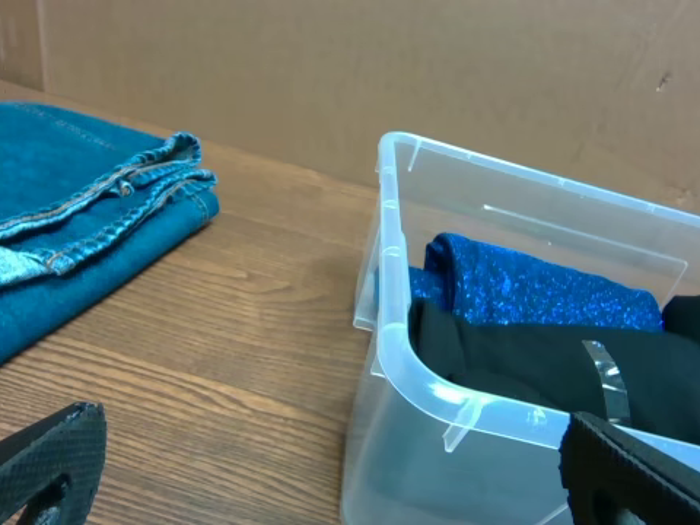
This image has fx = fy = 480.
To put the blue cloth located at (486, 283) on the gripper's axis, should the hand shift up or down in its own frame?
down
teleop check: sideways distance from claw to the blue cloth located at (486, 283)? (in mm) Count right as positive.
111
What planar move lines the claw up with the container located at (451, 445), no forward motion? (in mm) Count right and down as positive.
43, 58
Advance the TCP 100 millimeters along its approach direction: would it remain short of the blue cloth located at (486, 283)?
yep
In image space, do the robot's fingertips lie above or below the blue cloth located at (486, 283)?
below
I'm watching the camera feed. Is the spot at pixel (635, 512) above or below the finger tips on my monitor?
below
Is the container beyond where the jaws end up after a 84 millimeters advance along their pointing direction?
nope
